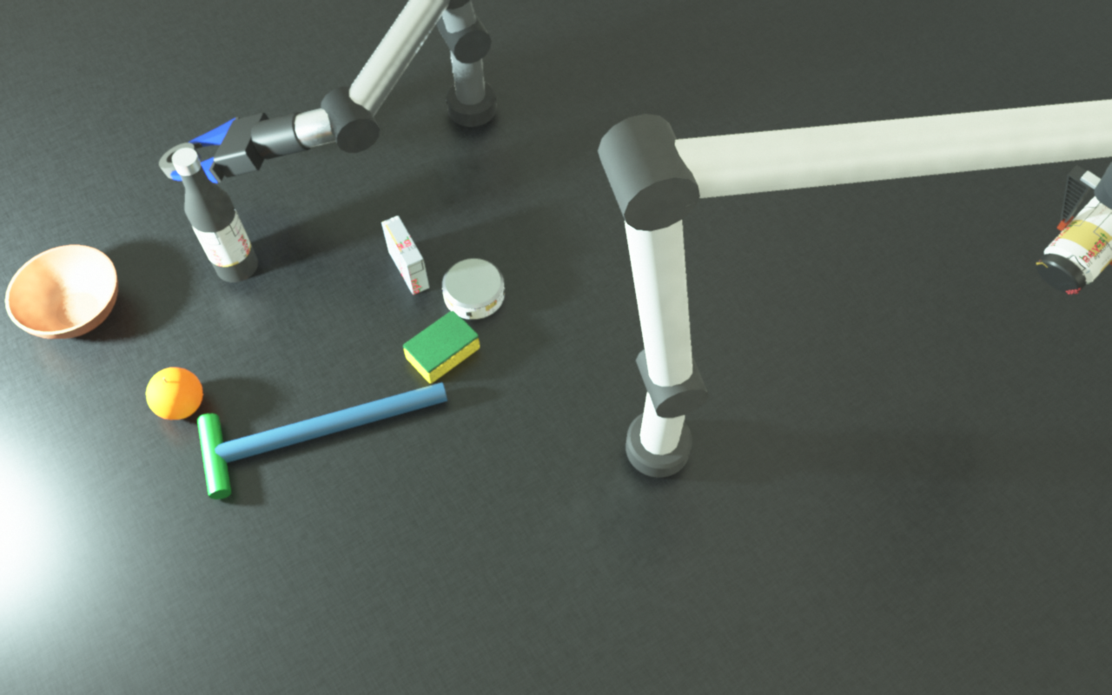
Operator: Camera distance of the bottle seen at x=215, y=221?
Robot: ~4.2 ft.
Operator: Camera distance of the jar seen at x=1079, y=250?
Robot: ~3.6 ft.
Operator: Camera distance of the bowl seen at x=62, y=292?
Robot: ~4.6 ft.
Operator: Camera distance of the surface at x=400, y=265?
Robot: ~4.5 ft.
